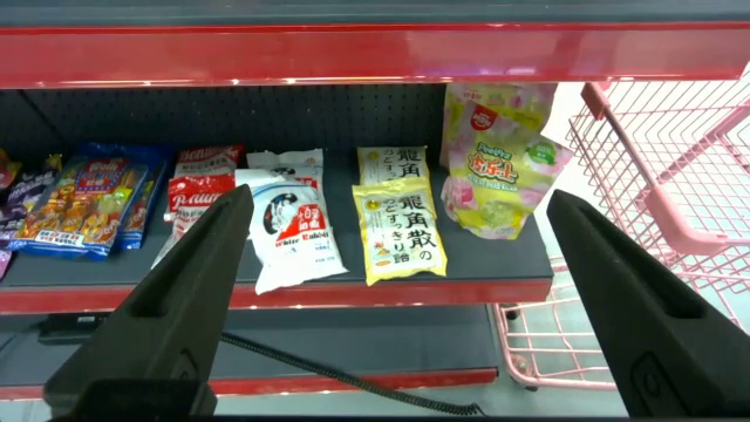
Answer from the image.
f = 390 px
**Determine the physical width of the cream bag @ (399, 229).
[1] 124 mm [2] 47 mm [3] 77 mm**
1

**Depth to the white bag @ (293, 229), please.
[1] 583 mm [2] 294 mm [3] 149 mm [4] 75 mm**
1

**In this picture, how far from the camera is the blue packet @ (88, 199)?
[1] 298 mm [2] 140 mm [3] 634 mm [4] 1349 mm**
3

